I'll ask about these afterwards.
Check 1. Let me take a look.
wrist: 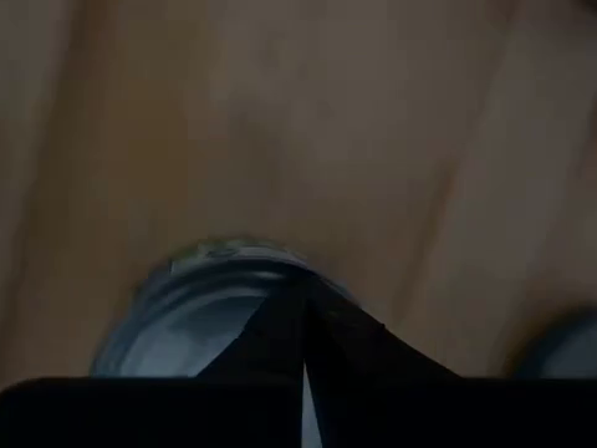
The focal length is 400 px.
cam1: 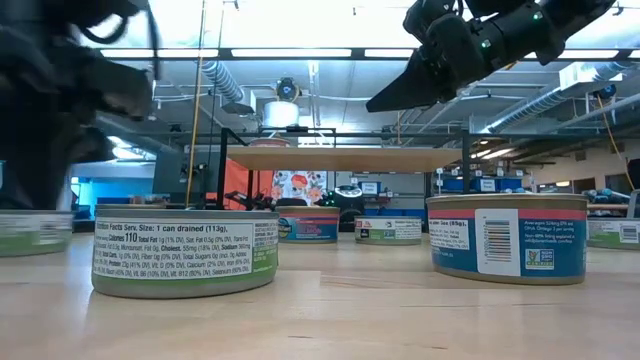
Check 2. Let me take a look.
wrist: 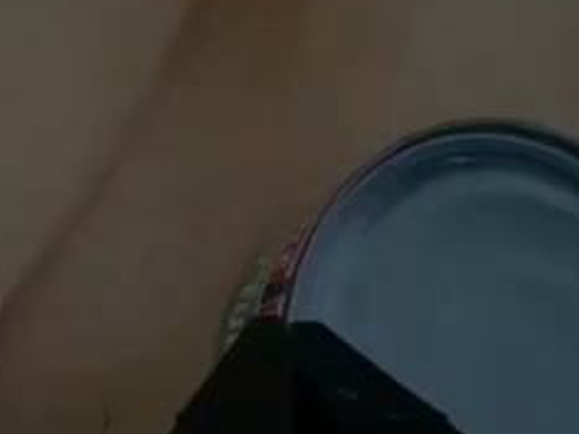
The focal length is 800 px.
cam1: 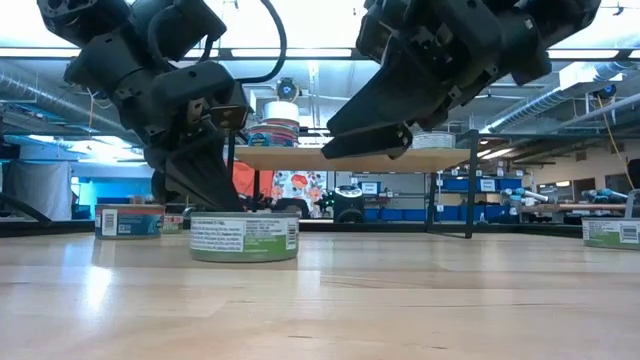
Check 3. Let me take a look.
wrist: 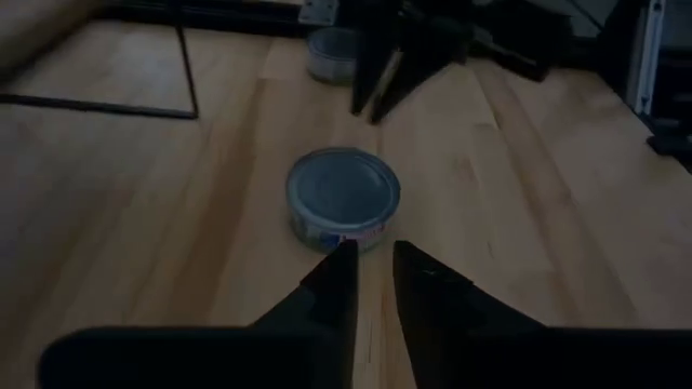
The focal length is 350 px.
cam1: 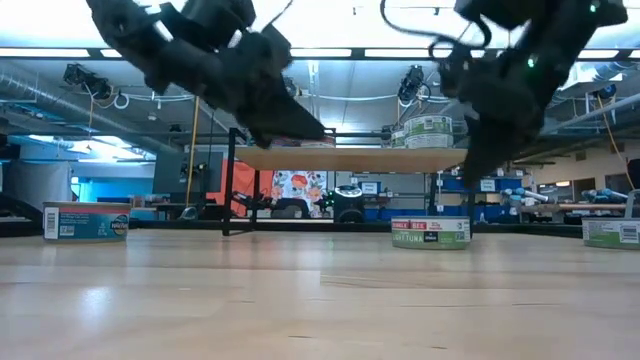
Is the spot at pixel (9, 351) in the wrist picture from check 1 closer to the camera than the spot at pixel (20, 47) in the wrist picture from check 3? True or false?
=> true
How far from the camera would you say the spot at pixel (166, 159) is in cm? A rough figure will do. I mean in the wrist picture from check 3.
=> approximately 31 cm
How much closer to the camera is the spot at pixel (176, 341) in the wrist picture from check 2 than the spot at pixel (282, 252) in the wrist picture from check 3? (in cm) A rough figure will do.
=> 12 cm
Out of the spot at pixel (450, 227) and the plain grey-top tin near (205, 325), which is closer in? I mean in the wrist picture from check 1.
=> the plain grey-top tin near (205, 325)
